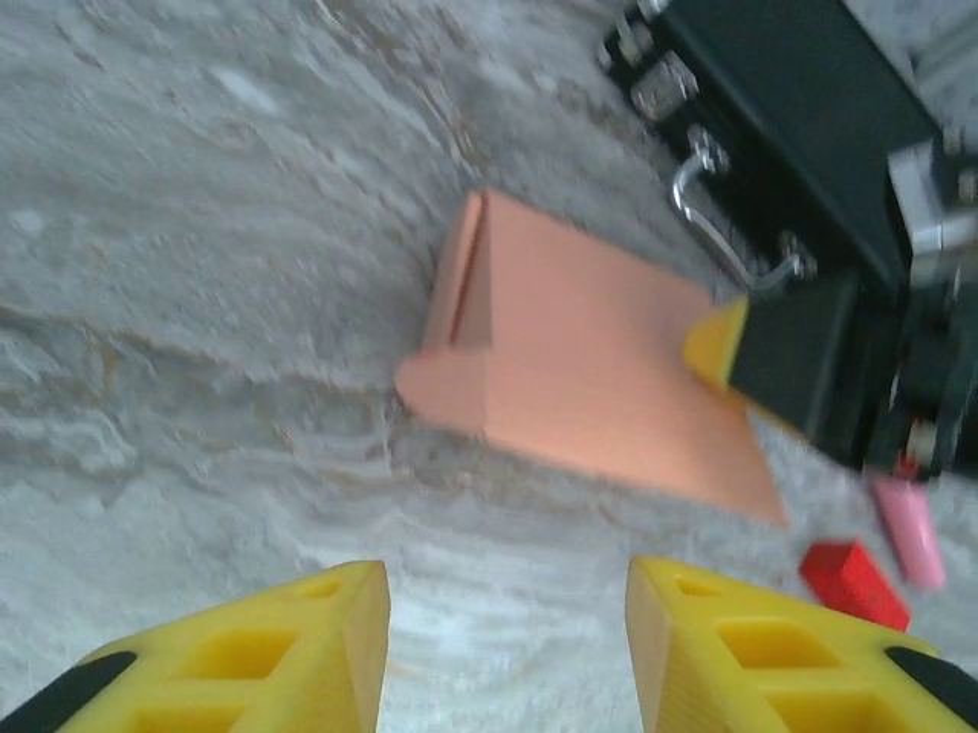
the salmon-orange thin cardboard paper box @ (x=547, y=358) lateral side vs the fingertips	Right
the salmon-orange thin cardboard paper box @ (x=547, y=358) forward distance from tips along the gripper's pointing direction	145 mm
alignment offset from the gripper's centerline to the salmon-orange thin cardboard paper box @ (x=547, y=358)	Right: 17 mm, down: 26 mm
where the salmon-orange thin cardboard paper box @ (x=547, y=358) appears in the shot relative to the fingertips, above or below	Above
